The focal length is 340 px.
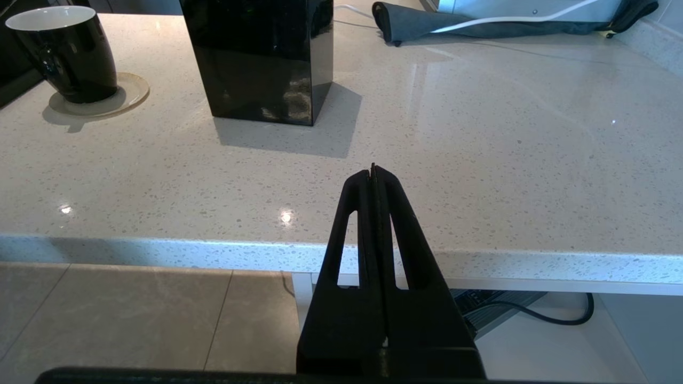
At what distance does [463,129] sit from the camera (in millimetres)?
376

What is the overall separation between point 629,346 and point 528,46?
3.100 ft

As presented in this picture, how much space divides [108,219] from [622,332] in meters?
1.287

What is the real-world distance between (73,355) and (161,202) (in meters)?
1.048

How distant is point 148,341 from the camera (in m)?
1.023

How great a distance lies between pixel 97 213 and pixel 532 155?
41.2 centimetres

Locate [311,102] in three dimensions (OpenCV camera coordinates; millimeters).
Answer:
(-34, -99, 370)

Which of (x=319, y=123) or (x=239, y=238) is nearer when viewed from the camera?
(x=239, y=238)

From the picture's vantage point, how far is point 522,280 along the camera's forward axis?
28.8cm

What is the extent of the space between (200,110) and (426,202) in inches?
11.17

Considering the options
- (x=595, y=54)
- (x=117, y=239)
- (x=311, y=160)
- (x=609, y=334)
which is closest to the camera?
(x=117, y=239)

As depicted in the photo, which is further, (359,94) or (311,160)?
(359,94)

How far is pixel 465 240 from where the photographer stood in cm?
27.4

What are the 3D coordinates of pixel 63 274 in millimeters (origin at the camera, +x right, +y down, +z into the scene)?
(-1010, 291, 1228)

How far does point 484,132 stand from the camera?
0.373 meters

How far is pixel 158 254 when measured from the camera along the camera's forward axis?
0.284 metres

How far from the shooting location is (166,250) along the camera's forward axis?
27.9 centimetres

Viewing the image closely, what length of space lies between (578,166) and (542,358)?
849 millimetres

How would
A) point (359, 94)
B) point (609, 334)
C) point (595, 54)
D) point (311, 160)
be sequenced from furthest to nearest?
point (609, 334) > point (595, 54) > point (359, 94) > point (311, 160)

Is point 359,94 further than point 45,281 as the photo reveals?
No

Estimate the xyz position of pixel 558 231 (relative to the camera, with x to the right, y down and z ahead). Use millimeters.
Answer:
(177, 31, 281)

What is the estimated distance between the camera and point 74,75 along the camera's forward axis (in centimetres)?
40.2

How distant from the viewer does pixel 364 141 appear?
360mm
